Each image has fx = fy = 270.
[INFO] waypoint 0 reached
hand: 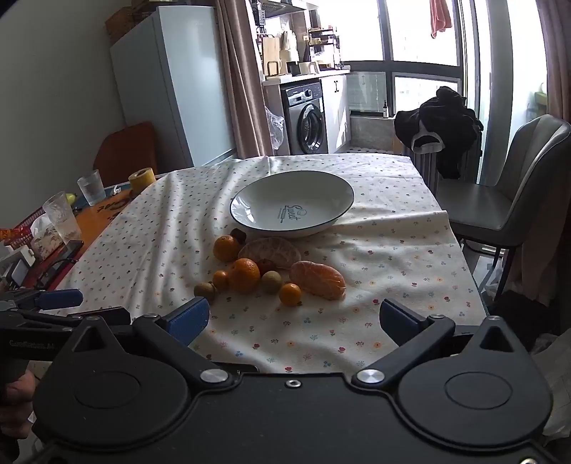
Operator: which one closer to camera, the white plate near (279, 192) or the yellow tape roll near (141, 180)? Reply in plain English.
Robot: Closer: the white plate
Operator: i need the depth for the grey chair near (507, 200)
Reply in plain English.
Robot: 92.7 cm.
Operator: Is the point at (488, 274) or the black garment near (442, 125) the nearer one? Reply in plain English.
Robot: The black garment near (442, 125) is closest.
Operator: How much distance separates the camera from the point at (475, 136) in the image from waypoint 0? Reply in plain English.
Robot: Close to 96.6 cm.
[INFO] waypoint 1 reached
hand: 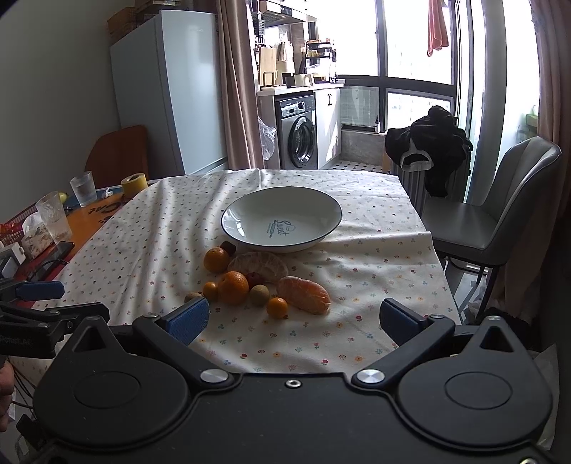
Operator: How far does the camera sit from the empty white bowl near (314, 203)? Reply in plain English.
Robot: About 50.4 cm from the camera.
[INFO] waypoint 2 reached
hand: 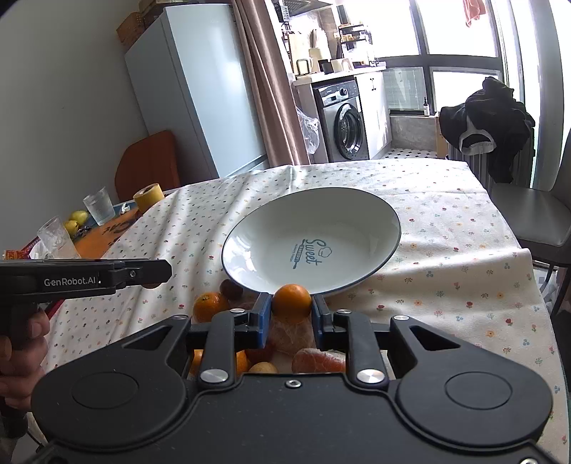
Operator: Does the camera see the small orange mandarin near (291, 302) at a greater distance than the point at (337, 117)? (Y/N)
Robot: N.
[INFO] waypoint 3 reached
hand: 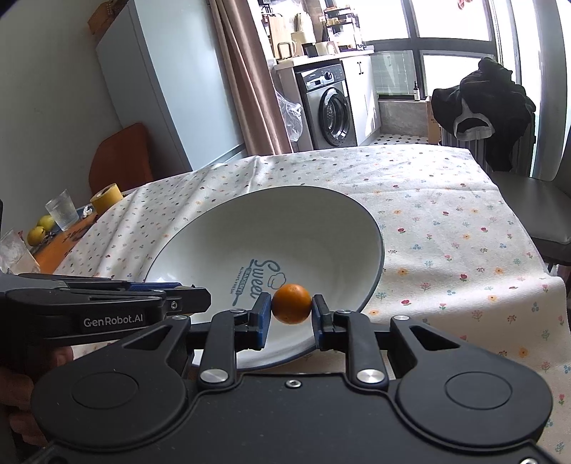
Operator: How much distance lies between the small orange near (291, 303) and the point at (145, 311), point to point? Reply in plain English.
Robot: ~7.6 cm
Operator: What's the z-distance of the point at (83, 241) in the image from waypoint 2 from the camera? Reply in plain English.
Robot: It's roughly 60.4 cm from the lens.
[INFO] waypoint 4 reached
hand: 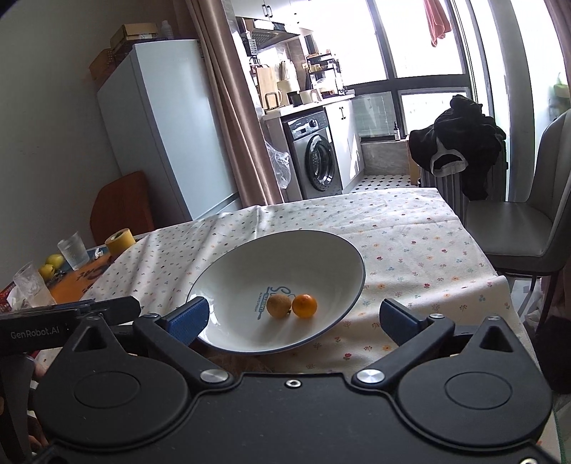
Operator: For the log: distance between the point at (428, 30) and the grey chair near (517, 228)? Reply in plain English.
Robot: Best guess: 222.2 cm.
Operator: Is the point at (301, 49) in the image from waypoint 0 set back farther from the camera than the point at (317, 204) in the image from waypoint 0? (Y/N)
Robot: Y.
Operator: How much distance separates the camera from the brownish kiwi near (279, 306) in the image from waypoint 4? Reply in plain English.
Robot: Around 27.3 cm.
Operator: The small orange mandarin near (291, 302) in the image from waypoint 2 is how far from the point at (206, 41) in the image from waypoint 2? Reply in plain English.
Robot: My estimate is 124.1 cm.
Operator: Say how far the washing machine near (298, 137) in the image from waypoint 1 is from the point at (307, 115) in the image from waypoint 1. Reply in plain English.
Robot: It's about 23.7 cm.
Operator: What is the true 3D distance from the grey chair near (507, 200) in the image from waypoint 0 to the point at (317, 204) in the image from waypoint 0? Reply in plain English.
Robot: I'd say 105.8 cm.
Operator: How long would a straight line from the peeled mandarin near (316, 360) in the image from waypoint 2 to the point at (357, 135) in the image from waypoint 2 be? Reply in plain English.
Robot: 207.1 cm or so.
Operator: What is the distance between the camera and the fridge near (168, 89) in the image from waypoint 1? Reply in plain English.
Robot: Maybe 97.4 cm.
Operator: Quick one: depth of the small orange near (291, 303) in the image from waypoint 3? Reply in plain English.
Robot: Roughly 13.3 cm.
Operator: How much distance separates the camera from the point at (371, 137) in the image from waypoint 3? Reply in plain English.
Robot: Around 238.7 cm.
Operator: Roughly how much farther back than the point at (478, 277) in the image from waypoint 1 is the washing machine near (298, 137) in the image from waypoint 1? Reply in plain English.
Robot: Roughly 79.9 cm.
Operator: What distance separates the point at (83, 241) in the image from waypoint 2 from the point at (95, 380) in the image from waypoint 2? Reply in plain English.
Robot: About 80.0 cm.
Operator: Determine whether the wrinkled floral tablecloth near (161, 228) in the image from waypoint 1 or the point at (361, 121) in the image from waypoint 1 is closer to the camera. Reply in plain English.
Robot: The wrinkled floral tablecloth near (161, 228) in the image from waypoint 1 is nearer the lens.
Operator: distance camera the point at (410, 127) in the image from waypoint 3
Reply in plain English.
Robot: Looks like 233.6 cm.
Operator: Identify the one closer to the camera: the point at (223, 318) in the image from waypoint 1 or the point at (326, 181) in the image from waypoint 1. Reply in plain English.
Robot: The point at (223, 318) in the image from waypoint 1 is nearer the lens.
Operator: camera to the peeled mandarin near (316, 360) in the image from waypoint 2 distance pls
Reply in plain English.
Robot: Around 18.7 cm.
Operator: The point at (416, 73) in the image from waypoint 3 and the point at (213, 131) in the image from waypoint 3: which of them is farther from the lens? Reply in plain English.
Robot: I think the point at (416, 73) in the image from waypoint 3.
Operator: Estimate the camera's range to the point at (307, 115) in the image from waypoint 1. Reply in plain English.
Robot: The point at (307, 115) in the image from waypoint 1 sits about 208.0 cm away.
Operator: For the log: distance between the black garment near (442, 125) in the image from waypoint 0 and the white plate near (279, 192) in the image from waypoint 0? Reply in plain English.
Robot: 100.5 cm
